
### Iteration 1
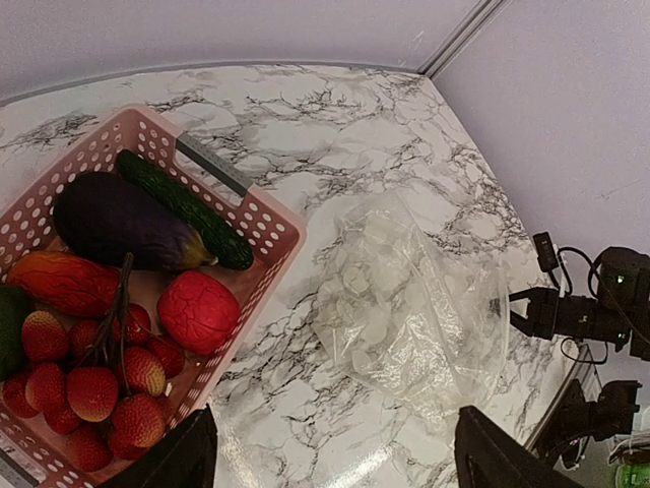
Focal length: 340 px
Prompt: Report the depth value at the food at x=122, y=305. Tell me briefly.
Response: About 0.206 m from the camera.

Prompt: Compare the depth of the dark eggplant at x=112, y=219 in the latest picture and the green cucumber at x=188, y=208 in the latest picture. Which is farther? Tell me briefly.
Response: The green cucumber is deeper.

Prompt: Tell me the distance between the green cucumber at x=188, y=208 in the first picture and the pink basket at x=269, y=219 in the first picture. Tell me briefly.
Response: Estimated: 0.077 m.


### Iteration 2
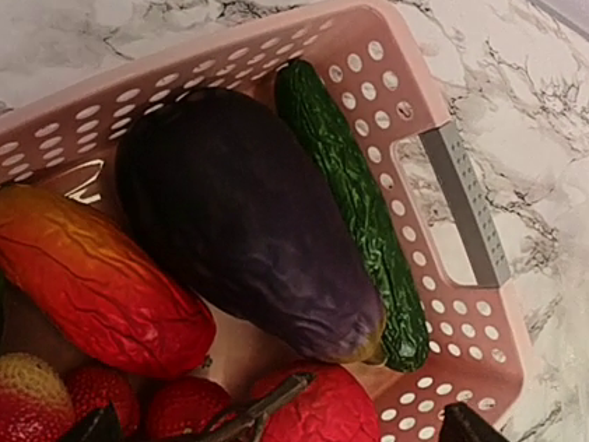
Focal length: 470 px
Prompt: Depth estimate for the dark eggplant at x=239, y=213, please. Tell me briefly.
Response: 0.166 m.


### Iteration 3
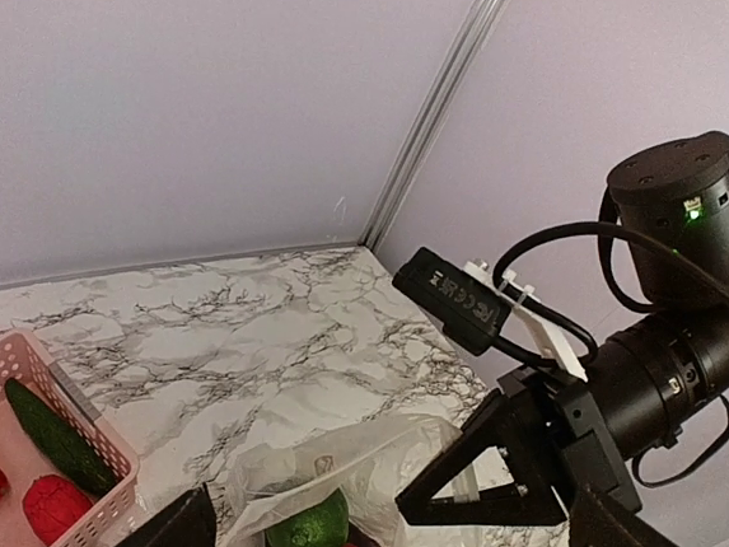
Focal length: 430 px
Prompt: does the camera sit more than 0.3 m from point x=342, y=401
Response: yes

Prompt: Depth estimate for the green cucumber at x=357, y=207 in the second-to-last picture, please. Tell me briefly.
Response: I'd estimate 0.222 m.


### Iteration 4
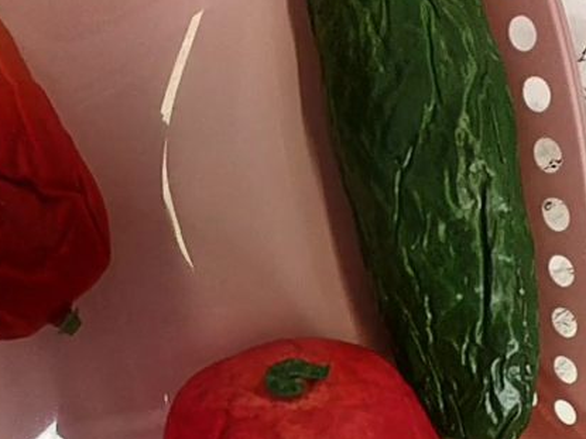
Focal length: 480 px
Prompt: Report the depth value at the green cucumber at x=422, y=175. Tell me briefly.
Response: About 0.093 m.

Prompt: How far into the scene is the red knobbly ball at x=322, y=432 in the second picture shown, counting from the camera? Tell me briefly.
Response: It's 0.182 m away.

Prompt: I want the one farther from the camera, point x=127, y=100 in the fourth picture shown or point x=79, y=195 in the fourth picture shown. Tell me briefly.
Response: Point x=127, y=100 in the fourth picture shown is further away.


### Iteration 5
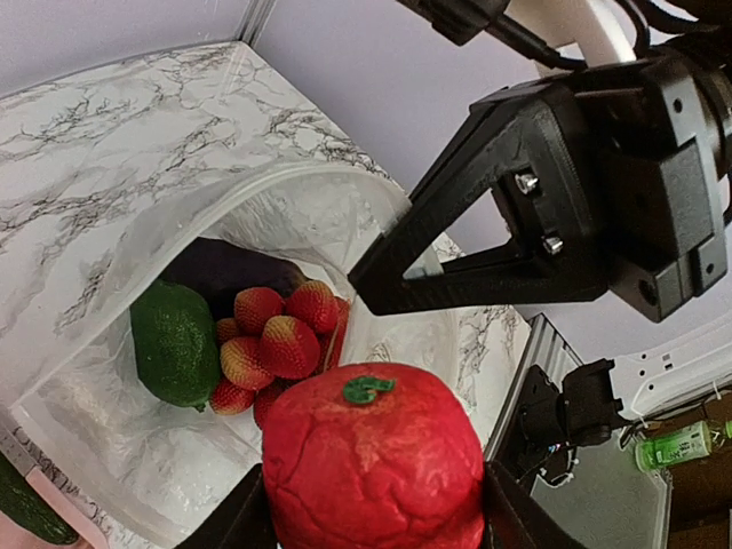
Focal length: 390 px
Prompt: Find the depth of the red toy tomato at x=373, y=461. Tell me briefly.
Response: 0.067 m from the camera.

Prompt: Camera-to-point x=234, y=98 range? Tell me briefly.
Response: 0.481 m from the camera.

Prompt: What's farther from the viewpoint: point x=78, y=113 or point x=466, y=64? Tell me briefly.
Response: That would be point x=466, y=64.

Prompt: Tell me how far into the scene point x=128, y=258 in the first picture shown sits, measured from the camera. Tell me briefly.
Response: It's about 0.202 m away.

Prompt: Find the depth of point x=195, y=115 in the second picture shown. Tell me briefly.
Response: That's 0.164 m.

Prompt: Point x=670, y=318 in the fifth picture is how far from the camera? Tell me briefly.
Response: About 0.484 m.

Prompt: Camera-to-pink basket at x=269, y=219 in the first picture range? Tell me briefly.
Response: Its depth is about 0.291 m.

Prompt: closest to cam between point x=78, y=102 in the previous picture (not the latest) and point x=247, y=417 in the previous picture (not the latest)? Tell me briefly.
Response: Closer: point x=247, y=417 in the previous picture (not the latest)

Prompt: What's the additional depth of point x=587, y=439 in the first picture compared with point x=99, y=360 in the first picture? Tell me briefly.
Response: It's 0.281 m farther away.

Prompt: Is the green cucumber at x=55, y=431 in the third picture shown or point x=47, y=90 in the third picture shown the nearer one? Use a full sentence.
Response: That's the green cucumber at x=55, y=431 in the third picture shown.

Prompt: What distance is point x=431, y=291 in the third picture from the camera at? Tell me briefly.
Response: The depth is 0.185 m.

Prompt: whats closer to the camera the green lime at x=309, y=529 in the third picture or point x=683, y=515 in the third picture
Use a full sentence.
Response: The green lime at x=309, y=529 in the third picture is nearer.

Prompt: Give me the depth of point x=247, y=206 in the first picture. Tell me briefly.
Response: Depth: 0.292 m.

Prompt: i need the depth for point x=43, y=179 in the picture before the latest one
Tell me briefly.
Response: It's roughly 0.072 m from the lens.

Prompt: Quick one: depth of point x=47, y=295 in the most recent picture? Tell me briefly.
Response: The depth is 0.245 m.

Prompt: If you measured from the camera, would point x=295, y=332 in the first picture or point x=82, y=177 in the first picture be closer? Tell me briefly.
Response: point x=82, y=177 in the first picture

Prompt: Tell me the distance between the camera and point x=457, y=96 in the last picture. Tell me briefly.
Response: Roughly 0.493 m from the viewpoint.

